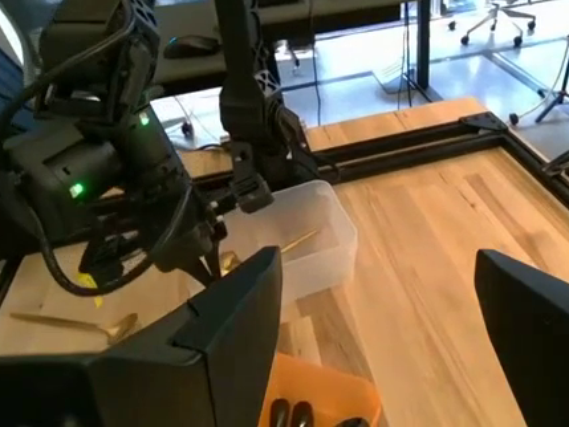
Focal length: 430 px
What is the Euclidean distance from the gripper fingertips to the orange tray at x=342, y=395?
295 millimetres
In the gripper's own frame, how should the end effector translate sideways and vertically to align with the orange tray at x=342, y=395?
16 millimetres left, 233 millimetres down
